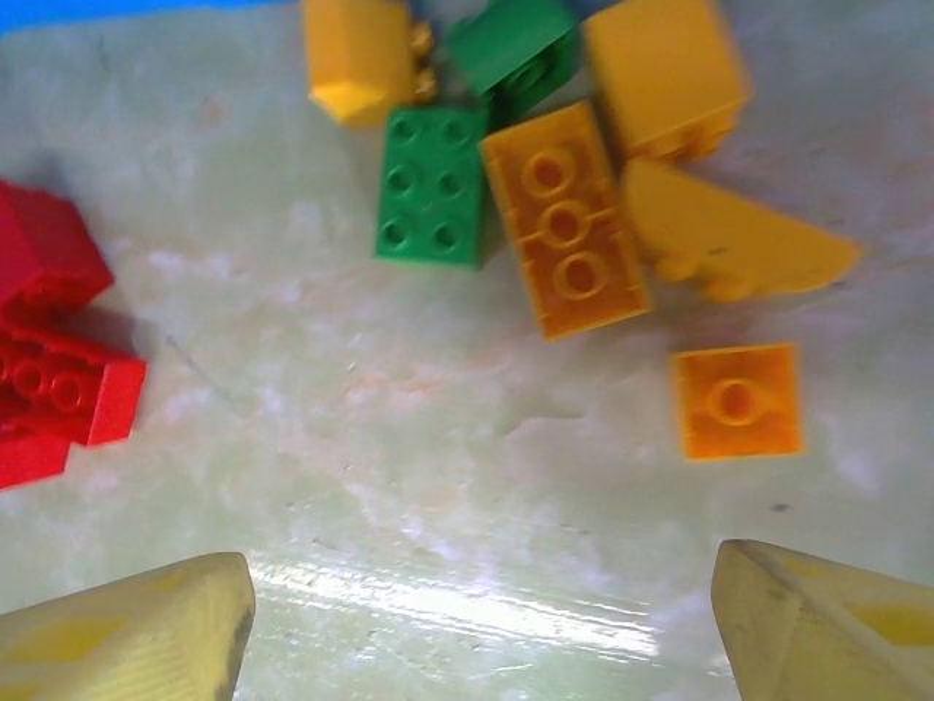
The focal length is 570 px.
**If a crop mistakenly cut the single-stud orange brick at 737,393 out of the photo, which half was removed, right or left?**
right

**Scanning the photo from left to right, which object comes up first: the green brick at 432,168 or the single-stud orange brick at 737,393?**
the green brick

